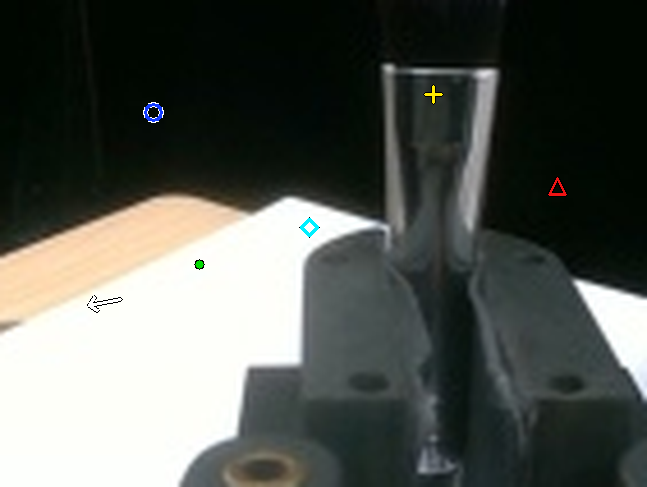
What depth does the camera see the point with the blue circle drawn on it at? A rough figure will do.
165 cm
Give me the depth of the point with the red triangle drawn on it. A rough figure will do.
128 cm
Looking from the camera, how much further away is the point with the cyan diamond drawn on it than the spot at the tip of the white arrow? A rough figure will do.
14 cm
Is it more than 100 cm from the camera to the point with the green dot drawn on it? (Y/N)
N
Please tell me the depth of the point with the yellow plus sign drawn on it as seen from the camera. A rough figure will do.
9 cm
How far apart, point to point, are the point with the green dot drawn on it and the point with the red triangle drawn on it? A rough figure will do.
79 cm
